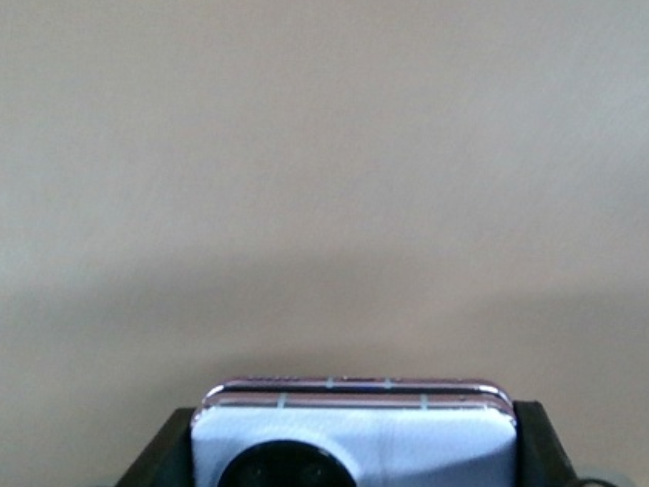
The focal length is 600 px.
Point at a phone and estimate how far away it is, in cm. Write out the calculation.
Position in the image: (327, 475)
Opposite edges: (195, 474), (515, 474)
Size in pixels = 515 - 195 = 320 px
True size ≈ 7.1 cm
Depth = focal length × true size / size in pixels = 600 × 7.1 / 320 = 13.3 cm
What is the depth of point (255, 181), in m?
0.27
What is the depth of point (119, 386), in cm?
27.0
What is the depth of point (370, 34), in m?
0.27
